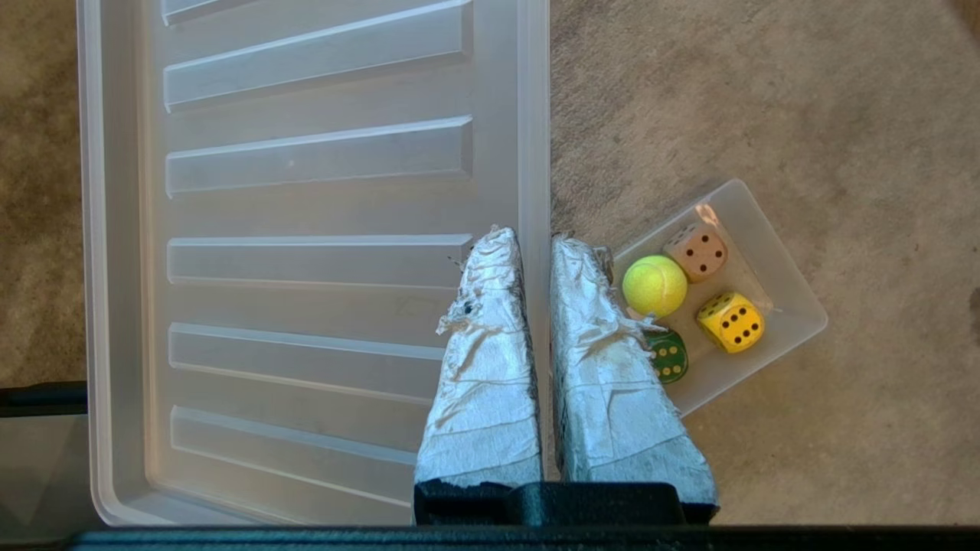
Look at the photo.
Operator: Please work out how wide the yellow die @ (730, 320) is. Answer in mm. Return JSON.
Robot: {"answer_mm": 54}
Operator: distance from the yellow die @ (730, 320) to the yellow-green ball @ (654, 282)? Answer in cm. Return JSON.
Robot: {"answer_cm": 9.1}
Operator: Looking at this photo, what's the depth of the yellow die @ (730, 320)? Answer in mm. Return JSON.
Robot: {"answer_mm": 504}
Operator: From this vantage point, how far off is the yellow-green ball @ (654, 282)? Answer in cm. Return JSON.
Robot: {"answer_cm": 49.3}
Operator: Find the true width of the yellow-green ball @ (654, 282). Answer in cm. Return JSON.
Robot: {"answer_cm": 6.2}
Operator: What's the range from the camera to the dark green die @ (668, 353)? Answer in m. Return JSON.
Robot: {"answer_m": 0.508}
